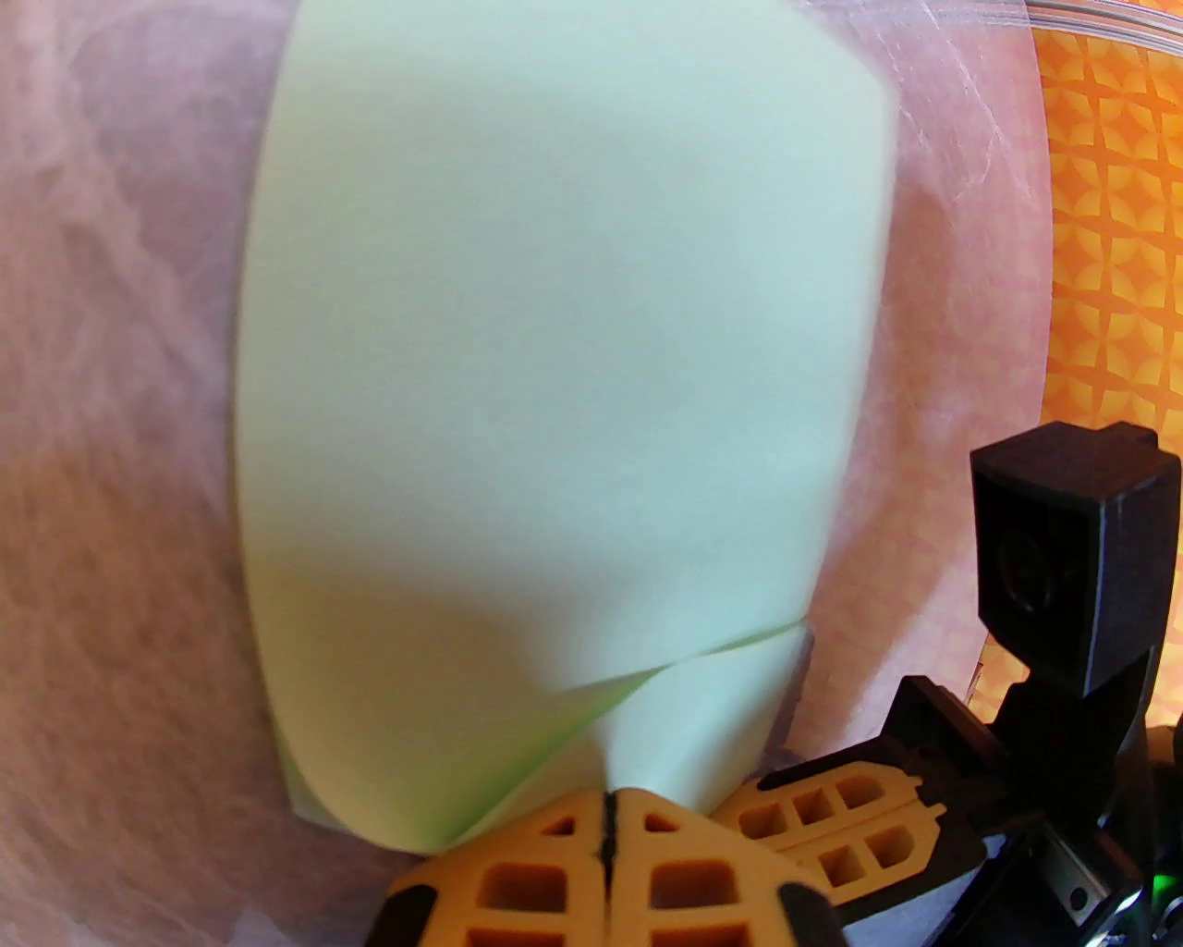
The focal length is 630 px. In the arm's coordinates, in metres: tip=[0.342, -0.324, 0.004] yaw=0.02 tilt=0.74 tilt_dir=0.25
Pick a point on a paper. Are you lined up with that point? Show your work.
Paper: pixel (548, 392)
Spot straight below the gripper: (552, 781)
Error right in the picture ≈ -0.006 m
Error up in the picture ≈ 0.063 m
Picture right, in the arm's axes = (cos(yaw), sin(yaw)) = (cos(0.02), sin(0.02)) = (1.000, 0.020)
Picture up, in the arm's axes = (-sin(yaw), cos(yaw)) = (-0.020, 1.000)
Move = error right * picture right + error up * picture up = -0.006 * (1.000, 0.020) + 0.063 * (-0.020, 1.000) = (-0.007, 0.063) m
New position = tip + move = (0.342, -0.324) + (-0.007, 0.063) = (0.335, -0.261) m
Length of the move = sqrt((-0.007)^2 + 0.063^2) = 0.063 m
Lined up (within 0.02 m)? 0.063 >= 0.02, so no
